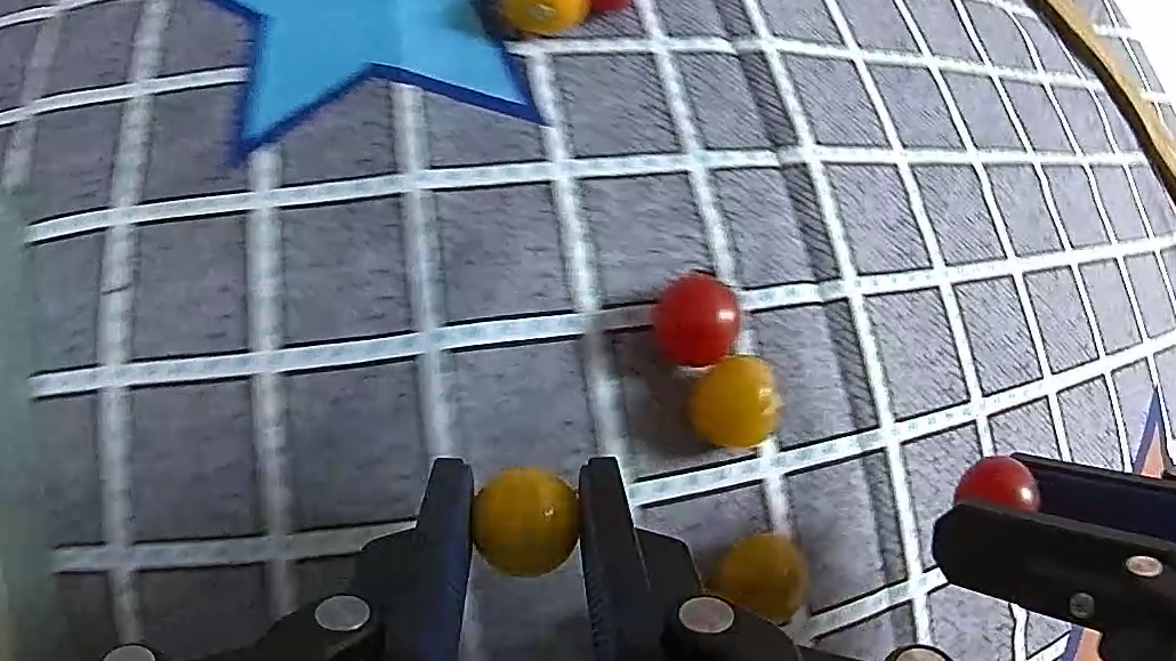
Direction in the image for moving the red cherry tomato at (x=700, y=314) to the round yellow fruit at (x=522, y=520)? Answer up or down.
down
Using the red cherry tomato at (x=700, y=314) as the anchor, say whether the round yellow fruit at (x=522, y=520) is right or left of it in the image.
left
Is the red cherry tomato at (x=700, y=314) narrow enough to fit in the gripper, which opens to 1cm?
no
